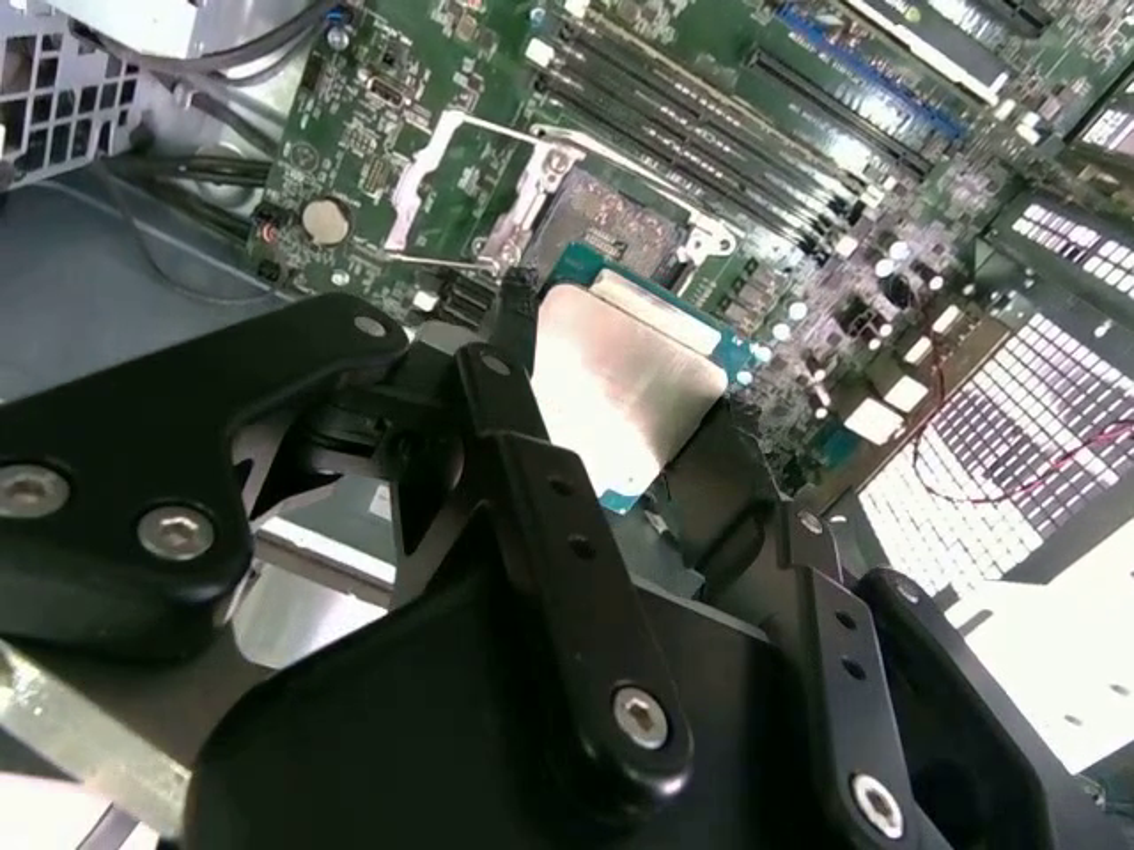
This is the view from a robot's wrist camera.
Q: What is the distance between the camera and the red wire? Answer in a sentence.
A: I'd estimate 232 mm.
